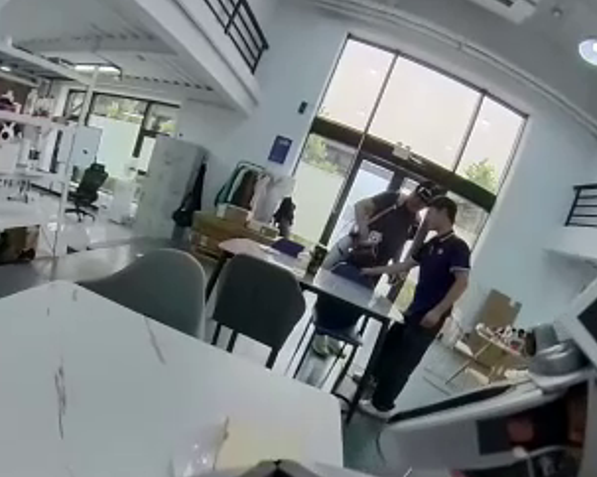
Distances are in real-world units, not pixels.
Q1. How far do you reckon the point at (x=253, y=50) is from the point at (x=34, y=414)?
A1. 570 centimeters.

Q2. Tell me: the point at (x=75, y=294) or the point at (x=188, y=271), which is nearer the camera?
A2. The point at (x=75, y=294).

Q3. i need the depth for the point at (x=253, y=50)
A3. 480 centimeters.

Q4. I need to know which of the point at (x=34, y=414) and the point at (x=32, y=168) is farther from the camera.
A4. The point at (x=32, y=168).

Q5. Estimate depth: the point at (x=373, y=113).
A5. 516 centimeters.

